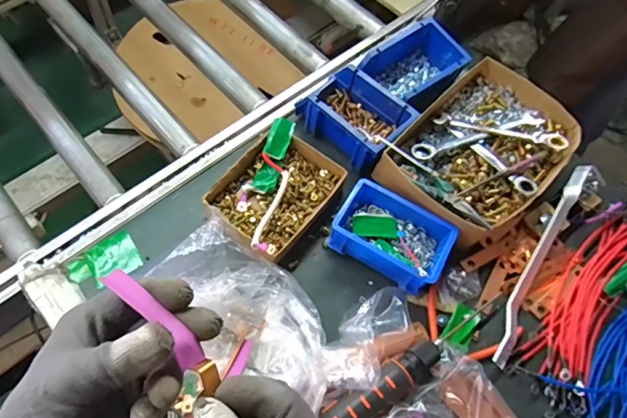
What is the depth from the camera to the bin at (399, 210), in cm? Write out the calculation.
Edge pixels: (339, 209), (443, 268)
True span across the line of sight ≈ 16.3 cm
Span in the image = √((443 − 339)² + (268 − 209)²) = 120 px
Focal length ≈ 450 px
Distance from the camera = focal length × true span ÷ span in the image = 450 × 16.3 ÷ 120 = 61.1 cm
